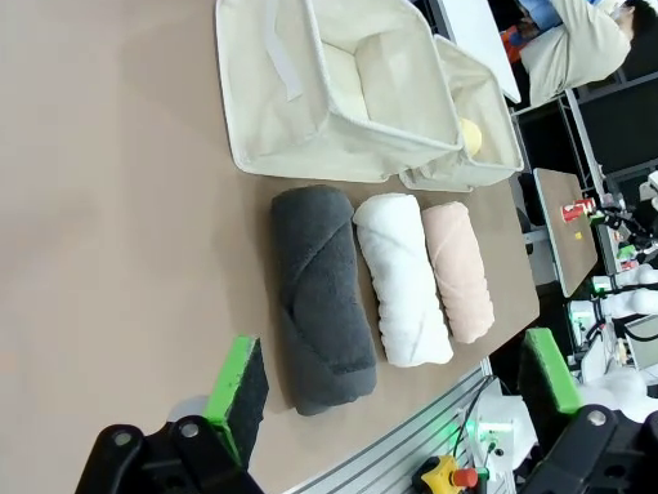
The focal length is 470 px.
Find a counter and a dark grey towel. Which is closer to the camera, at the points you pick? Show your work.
Counter: at (93, 222), depth: about 30.8 cm
Dark grey towel: at (317, 299), depth: about 41.6 cm
Compare the depths: 30.8 < 41.6
Closer to the camera: counter
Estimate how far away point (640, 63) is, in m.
3.391
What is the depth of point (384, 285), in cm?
54.6
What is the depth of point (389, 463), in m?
0.739
